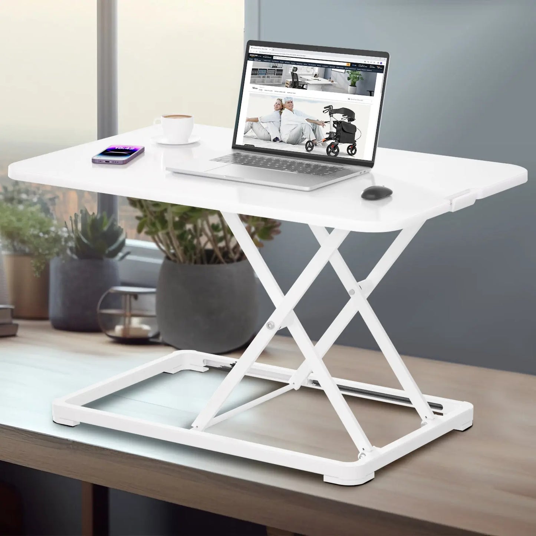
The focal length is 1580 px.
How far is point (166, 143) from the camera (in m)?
3.589
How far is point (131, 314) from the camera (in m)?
4.760
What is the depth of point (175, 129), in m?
3.552
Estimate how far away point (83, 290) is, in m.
4.913
